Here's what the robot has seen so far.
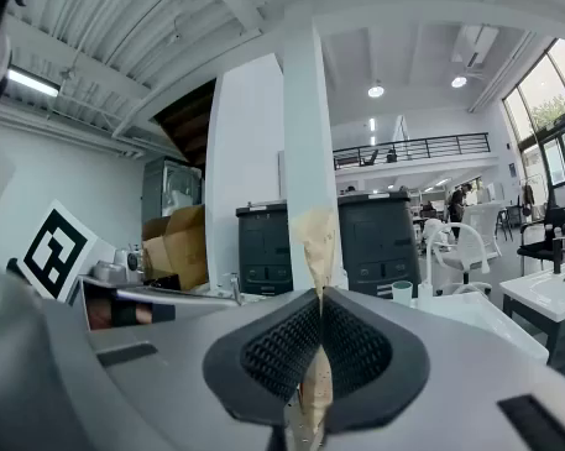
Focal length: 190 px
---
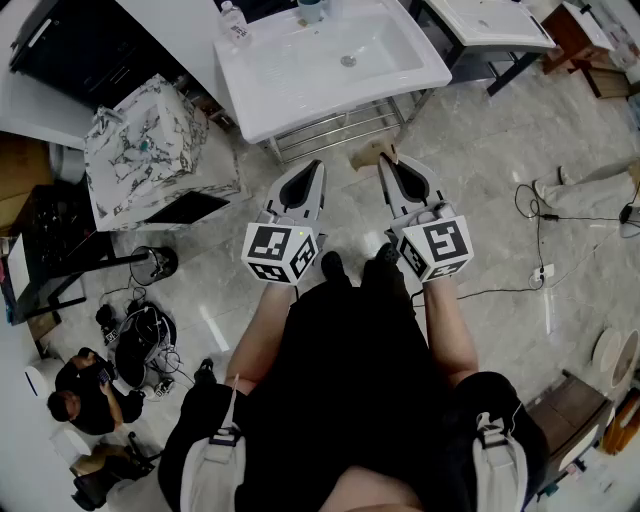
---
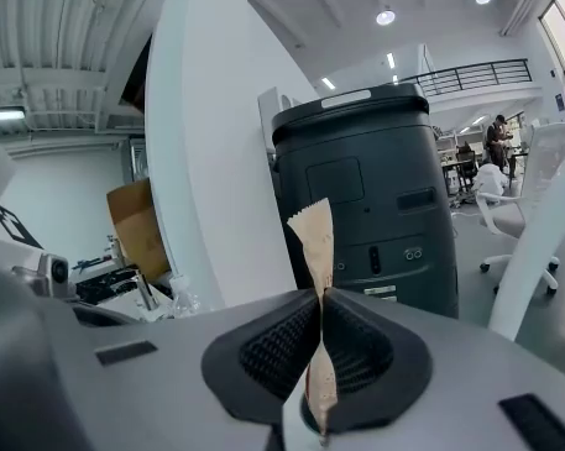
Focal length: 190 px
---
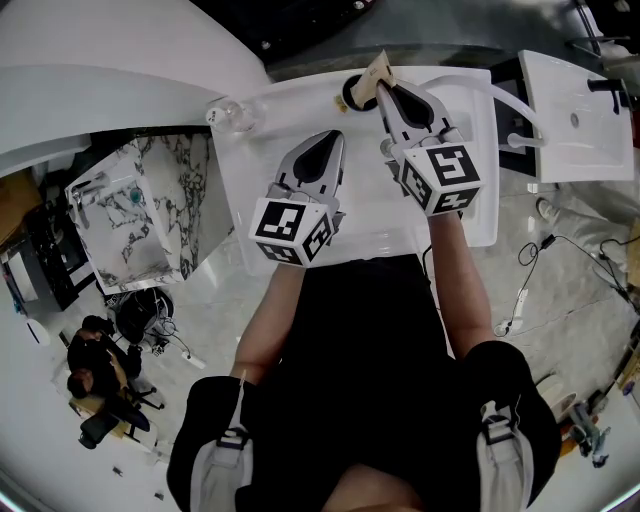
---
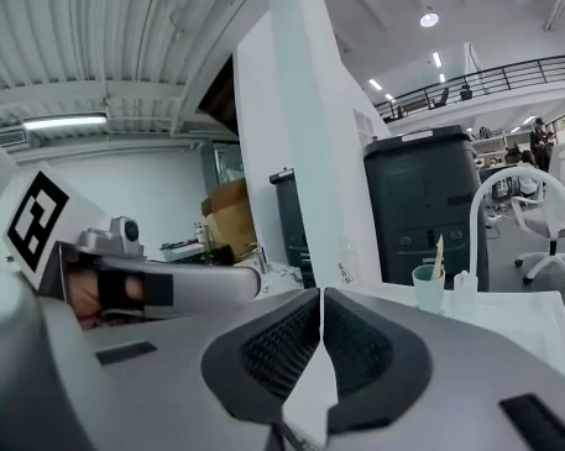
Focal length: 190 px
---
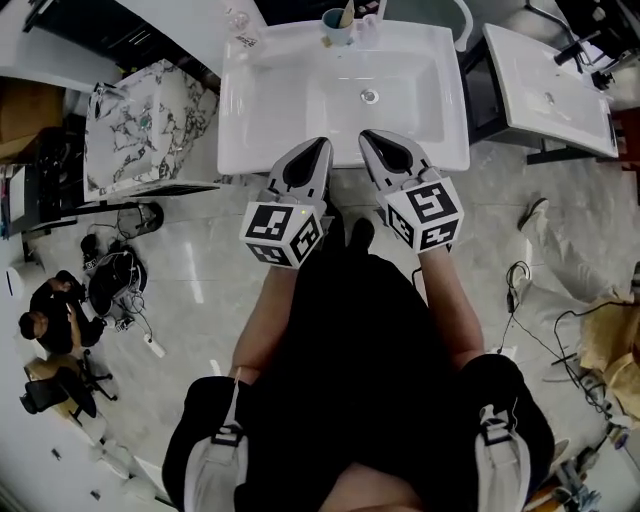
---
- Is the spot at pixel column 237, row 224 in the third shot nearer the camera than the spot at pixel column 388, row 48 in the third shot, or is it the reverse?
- the spot at pixel column 237, row 224 in the third shot
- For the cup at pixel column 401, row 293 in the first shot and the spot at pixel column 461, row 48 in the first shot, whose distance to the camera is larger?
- the spot at pixel column 461, row 48 in the first shot
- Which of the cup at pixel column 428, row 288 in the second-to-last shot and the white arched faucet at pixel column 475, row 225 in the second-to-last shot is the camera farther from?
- the cup
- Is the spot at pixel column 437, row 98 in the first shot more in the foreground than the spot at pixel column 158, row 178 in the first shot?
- no
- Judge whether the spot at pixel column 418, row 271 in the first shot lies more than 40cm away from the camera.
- yes
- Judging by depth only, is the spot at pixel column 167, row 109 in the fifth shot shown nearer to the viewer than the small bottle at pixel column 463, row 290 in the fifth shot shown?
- no
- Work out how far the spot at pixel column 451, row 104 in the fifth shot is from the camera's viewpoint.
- about 297cm
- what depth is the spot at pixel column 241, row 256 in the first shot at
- about 141cm
